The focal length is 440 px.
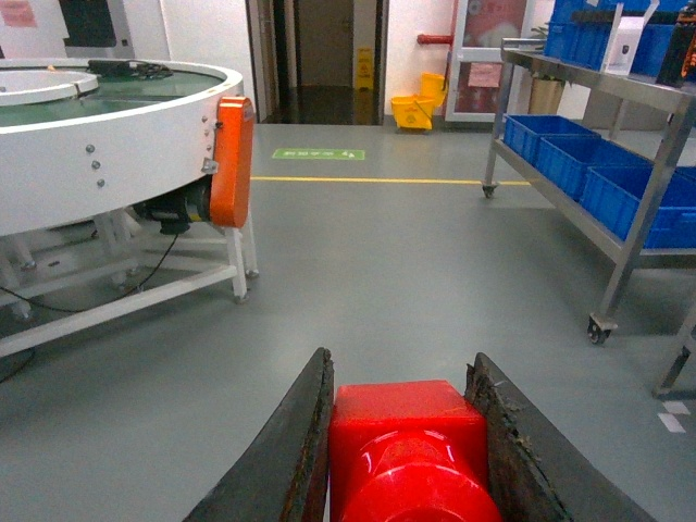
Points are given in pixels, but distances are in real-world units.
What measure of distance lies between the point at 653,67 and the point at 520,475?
2090 millimetres

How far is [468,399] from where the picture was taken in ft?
0.330

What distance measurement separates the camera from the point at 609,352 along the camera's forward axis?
163.4cm

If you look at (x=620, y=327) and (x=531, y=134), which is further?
(x=531, y=134)

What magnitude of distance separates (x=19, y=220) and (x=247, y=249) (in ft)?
3.207

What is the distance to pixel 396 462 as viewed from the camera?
7.6 cm

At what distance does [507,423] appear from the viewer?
0.075 meters

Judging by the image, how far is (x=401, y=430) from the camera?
84 millimetres

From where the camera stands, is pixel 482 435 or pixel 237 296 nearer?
pixel 482 435

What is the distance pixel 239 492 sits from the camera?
6.2 centimetres

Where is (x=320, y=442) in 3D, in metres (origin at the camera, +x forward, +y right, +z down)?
(0.083, -0.006, 0.033)

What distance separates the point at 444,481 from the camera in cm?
7.1

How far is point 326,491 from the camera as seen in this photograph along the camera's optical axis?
8.8cm

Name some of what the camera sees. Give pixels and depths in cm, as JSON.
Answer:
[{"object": "red block", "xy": [405, 440], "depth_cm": 8.2}, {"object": "shelf", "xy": [636, 223], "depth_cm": 142.9}]

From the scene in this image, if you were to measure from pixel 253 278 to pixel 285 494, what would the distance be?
203.0 cm

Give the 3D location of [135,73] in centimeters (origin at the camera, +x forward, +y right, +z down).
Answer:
(202.8, -102.0, -92.3)

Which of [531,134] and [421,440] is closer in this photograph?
[421,440]

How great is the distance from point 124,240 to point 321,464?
6.894 ft
